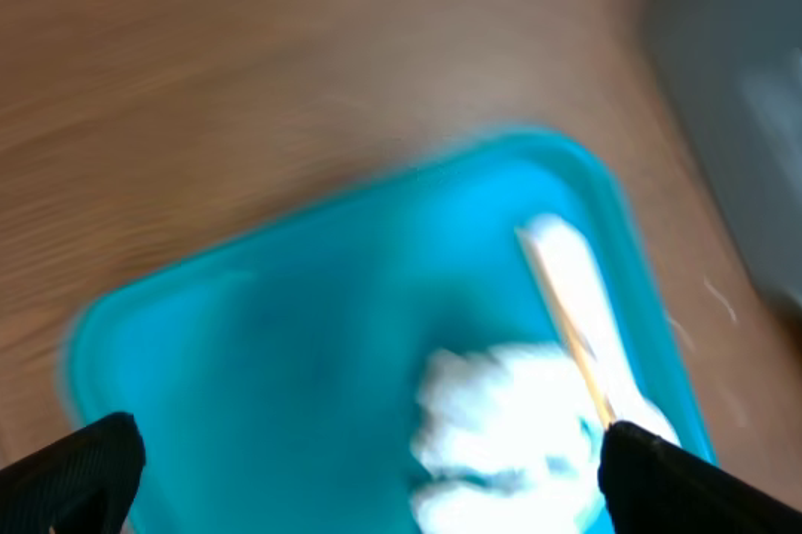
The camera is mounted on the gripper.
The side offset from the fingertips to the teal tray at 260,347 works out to 6 centimetres left.
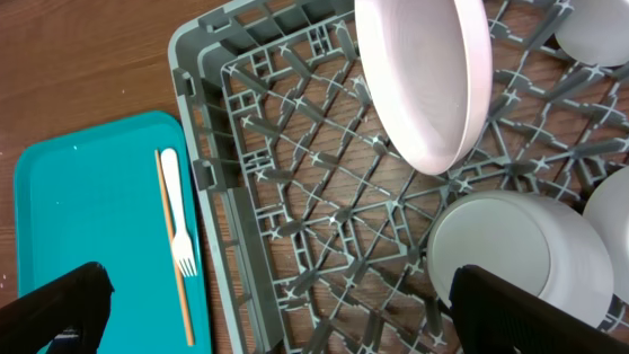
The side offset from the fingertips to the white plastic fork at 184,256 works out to 12 centimetres left.
